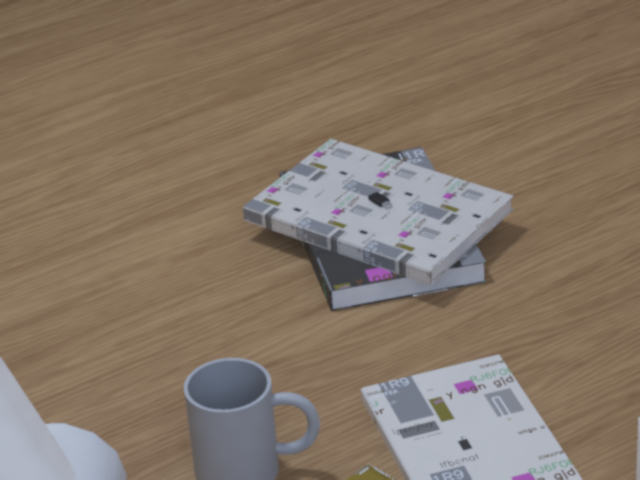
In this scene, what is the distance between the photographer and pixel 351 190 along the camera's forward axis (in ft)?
6.121

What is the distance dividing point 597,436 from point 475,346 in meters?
0.161

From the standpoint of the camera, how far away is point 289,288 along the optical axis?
1.803 metres

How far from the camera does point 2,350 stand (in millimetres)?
1749

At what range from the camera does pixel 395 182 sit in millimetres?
1873

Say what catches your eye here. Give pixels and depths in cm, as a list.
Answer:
- mug [242,429]: 152.6 cm

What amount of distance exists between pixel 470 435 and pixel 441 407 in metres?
0.044

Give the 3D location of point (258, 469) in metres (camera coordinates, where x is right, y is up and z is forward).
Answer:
(-0.050, -0.185, 1.555)

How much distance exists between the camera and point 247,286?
180.9cm

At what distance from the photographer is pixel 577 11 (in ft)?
7.322

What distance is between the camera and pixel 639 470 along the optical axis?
4.933ft

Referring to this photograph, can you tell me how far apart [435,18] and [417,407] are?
734 mm

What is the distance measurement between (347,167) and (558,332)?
302 mm

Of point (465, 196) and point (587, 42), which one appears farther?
point (587, 42)

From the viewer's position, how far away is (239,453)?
5.046 feet

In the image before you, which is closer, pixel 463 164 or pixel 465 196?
pixel 465 196

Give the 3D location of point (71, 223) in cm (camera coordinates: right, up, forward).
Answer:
(-24.7, 1.6, 191.9)

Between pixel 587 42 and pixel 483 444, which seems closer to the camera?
pixel 483 444
